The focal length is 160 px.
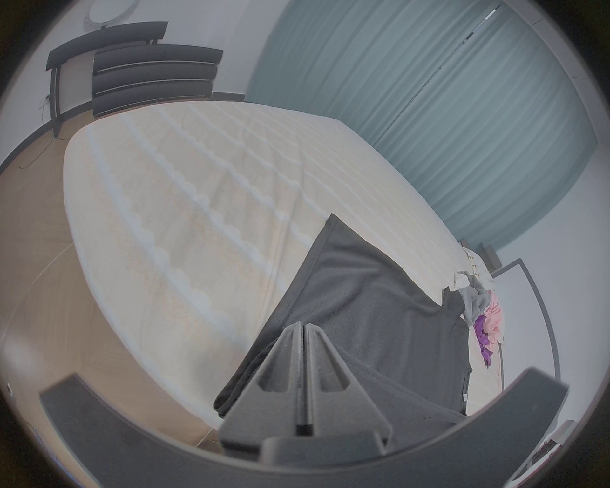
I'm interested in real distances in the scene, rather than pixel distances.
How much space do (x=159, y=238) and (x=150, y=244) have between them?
0.011 meters

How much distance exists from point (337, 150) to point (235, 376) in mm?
664

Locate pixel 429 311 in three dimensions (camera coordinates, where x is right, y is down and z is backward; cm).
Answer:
(28.0, 14.9, -29.5)

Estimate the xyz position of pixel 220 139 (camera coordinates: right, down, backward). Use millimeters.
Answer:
(-157, -197, -263)

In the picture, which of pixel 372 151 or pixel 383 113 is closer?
pixel 372 151

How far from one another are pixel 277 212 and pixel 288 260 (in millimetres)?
76

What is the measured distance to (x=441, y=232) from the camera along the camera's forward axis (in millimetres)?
807

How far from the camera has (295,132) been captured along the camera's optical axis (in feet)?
1.483

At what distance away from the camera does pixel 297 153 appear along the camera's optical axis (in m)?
0.371

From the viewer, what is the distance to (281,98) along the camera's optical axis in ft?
4.731

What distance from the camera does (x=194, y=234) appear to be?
6.23 inches

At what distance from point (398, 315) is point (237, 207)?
0.299 m

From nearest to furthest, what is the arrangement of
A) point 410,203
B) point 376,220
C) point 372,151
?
point 376,220
point 410,203
point 372,151

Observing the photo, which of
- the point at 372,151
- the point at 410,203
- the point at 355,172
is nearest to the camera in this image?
the point at 355,172

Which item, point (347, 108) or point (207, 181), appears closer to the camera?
point (207, 181)

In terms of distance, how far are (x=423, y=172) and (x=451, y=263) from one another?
1.020 metres

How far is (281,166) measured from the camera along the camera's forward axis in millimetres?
303

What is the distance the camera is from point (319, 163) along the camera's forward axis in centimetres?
40.0

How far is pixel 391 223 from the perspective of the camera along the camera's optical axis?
422 millimetres

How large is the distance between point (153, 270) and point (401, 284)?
37.1 centimetres

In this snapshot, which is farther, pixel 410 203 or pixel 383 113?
pixel 383 113

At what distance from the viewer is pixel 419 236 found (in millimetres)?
508

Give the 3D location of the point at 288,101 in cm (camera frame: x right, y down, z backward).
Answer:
(-16.0, -152.5, -143.3)
